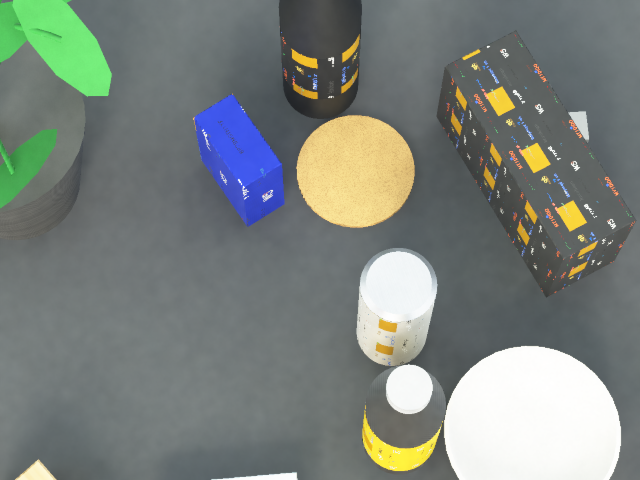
distance the coaster at <355, 171> and the can at <395, 306>
Use meters.
0.20 metres.
distance the box at <240, 160> and point <93, 459>
Use meters.
0.25 metres.
Depth-wise, which is further back, the coaster at <355, 171> or the bottle at <402, 419>?
The coaster.
